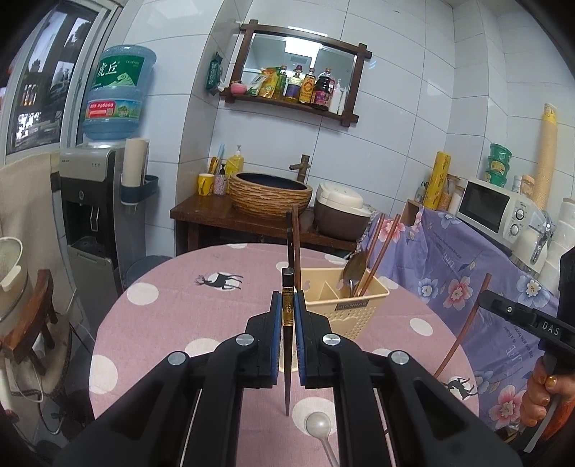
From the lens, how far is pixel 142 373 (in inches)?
8.75

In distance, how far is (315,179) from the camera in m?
1.24

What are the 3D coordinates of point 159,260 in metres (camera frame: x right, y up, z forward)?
(-0.592, -0.091, 0.884)

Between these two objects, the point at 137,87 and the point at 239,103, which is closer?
the point at 137,87

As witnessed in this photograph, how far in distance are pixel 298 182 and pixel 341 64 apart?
795 mm

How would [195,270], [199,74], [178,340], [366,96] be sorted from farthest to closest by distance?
1. [366,96]
2. [199,74]
3. [195,270]
4. [178,340]

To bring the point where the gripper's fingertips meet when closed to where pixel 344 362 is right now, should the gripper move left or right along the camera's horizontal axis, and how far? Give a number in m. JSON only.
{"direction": "right", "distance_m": 0.019}

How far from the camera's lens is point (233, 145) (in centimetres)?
113.7

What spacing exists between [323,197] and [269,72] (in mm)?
763

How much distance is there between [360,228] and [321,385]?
856mm

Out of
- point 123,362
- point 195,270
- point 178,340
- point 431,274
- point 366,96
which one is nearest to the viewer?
point 123,362

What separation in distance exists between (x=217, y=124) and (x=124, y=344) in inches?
46.50

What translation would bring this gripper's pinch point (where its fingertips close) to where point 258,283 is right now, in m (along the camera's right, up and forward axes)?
(-0.069, -0.064, 0.371)

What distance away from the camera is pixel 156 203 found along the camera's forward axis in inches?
33.39

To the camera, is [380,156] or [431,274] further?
[380,156]

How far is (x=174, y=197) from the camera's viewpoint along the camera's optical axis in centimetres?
84.5

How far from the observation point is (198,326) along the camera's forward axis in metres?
0.34

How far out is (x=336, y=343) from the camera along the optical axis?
0.250ft

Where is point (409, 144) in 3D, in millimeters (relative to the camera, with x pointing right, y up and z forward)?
(777, 617, 1158)

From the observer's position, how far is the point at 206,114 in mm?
916

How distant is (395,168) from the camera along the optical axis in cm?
122.4

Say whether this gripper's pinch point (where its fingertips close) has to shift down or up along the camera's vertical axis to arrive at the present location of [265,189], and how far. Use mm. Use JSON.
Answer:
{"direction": "up", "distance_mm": 231}

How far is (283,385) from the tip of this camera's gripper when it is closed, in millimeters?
230

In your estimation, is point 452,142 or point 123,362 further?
point 452,142

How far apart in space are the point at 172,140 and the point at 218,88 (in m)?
0.33

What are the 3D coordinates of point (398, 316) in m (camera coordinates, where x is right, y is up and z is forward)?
(0.277, -0.189, 0.480)

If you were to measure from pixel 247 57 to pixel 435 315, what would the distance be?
1493mm
